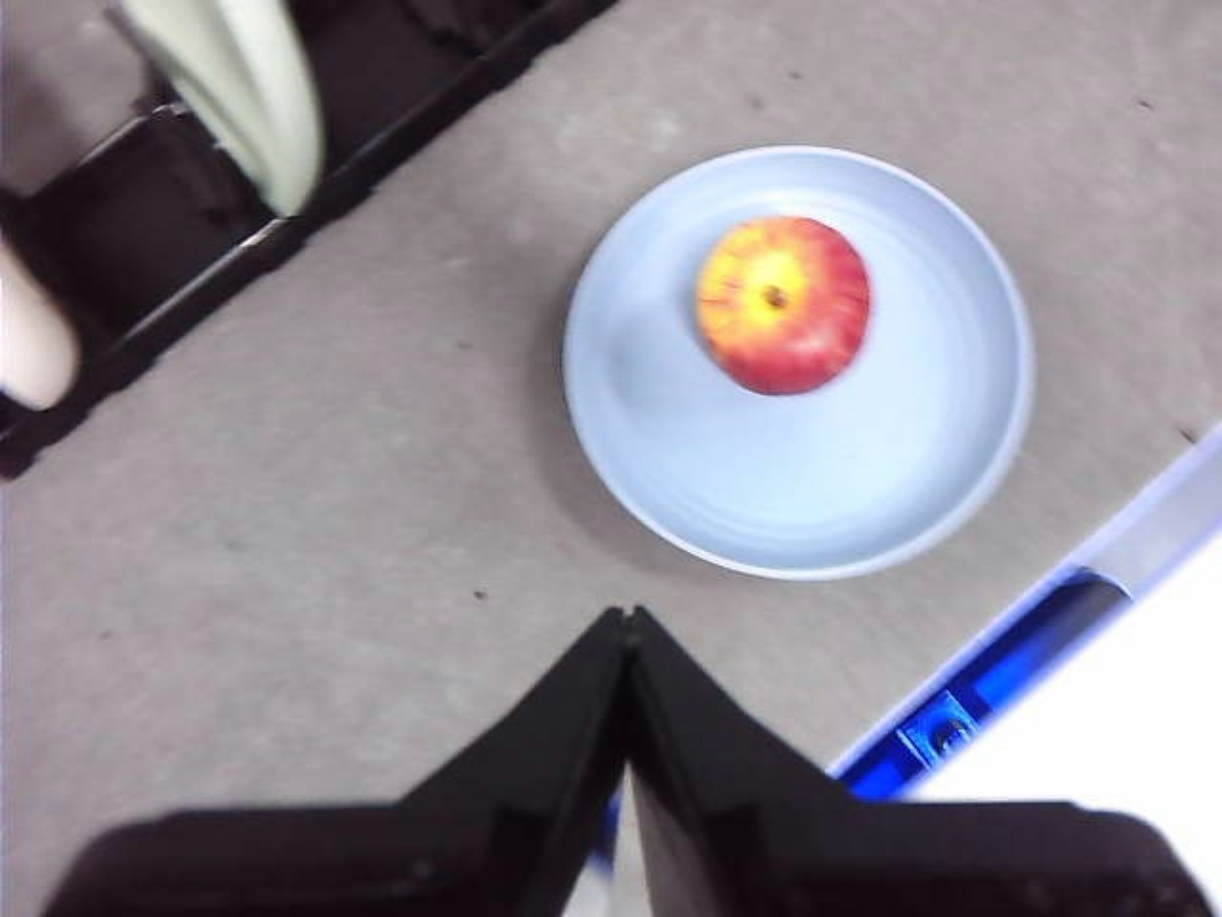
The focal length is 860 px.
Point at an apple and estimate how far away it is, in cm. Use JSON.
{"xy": [783, 291], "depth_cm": 34.8}
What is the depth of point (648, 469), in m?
0.392
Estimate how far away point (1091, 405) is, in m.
0.387
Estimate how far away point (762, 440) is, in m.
0.395
